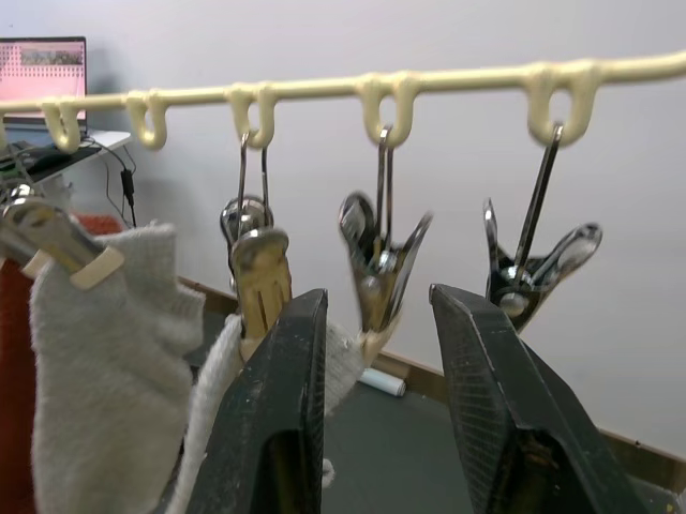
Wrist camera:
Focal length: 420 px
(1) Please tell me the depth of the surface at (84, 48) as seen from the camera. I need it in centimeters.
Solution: around 108 cm
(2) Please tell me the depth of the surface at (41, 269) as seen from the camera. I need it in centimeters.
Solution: around 17 cm
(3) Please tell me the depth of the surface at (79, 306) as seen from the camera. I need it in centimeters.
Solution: around 17 cm
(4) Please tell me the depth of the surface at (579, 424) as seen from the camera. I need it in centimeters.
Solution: around 6 cm
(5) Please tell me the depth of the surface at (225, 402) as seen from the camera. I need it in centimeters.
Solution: around 7 cm
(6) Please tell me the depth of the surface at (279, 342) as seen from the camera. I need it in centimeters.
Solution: around 8 cm
